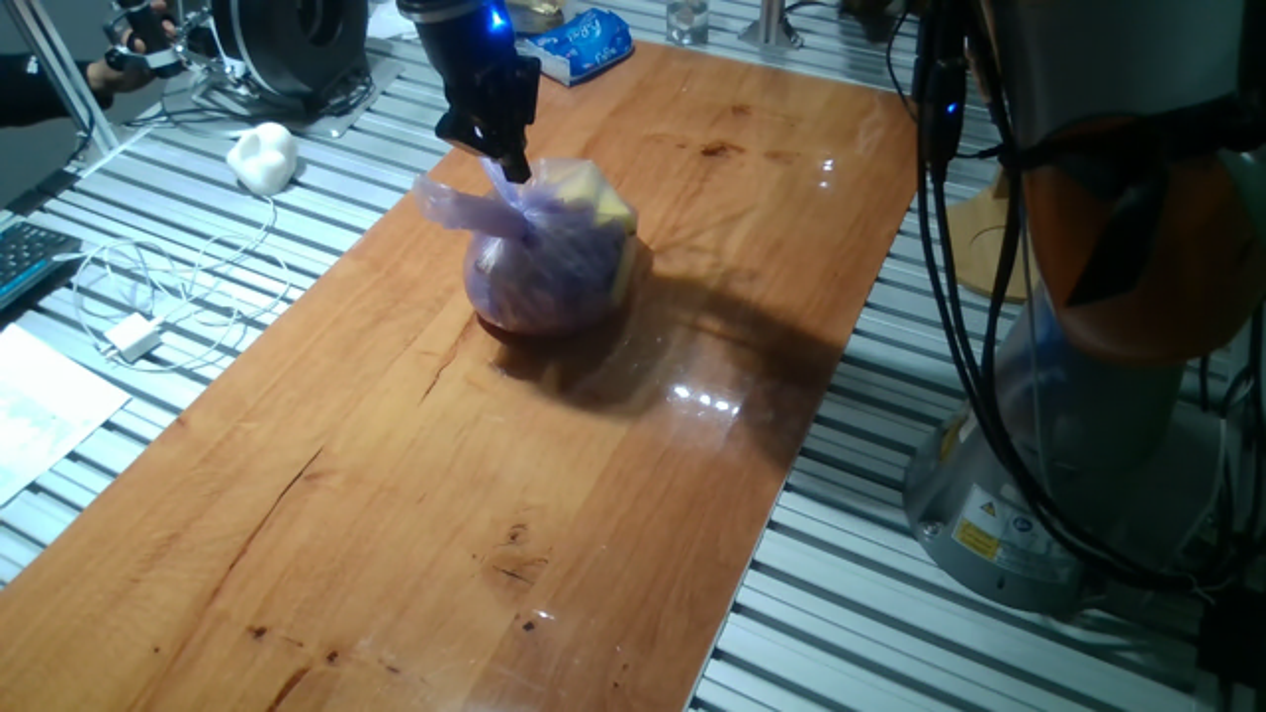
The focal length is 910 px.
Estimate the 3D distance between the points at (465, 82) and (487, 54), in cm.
3.2
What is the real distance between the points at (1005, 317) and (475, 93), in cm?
46.4
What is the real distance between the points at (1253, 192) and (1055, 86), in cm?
11.3
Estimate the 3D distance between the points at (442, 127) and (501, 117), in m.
0.055
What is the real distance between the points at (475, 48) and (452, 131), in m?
0.070
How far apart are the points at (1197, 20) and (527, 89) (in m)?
0.527
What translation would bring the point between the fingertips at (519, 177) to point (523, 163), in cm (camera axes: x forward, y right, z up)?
-1.2, 0.5, 1.0
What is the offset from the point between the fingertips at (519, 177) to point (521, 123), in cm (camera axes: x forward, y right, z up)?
-3.5, 0.6, 4.1
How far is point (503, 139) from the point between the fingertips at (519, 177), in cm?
5.6
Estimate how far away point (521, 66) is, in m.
0.805
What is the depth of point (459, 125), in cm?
74.8
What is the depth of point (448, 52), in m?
0.722
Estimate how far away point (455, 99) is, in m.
0.752
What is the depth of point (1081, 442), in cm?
65.4
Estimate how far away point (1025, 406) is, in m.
0.674
